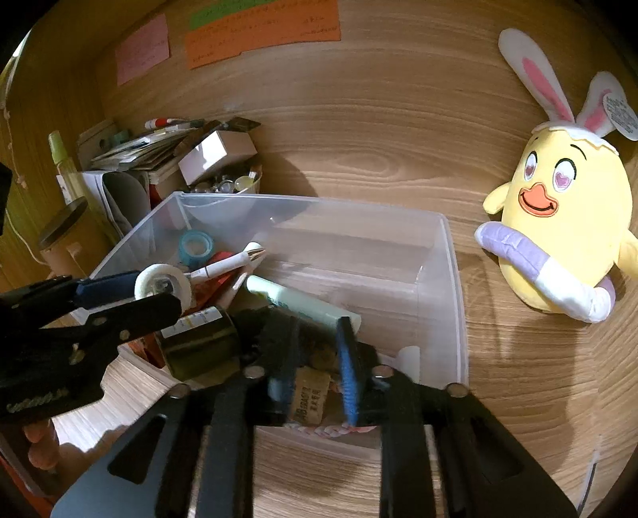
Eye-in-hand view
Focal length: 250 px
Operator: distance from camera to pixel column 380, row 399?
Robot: About 69 millimetres.
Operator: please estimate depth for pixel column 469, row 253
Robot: About 238 millimetres.
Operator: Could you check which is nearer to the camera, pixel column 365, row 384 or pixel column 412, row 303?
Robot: Pixel column 365, row 384.
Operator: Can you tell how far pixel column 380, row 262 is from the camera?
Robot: About 210 millimetres.
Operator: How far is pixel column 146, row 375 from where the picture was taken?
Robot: About 161 millimetres.
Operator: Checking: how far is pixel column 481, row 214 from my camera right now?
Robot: About 262 millimetres.
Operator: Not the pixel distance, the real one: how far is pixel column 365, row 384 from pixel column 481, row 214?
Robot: About 294 millimetres.
